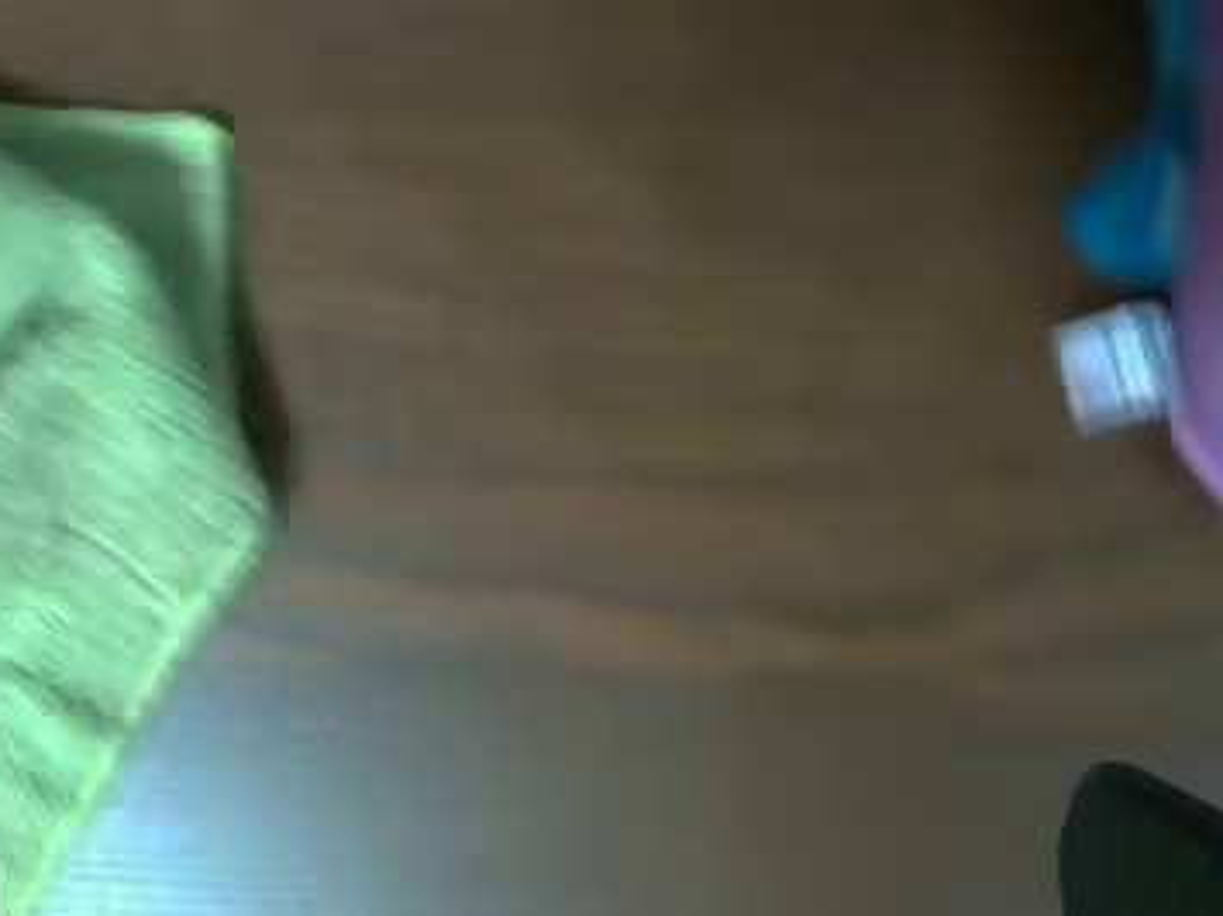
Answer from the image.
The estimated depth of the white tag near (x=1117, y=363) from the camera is 26.0 centimeters.
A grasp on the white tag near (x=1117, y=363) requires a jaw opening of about 2.5 centimeters.
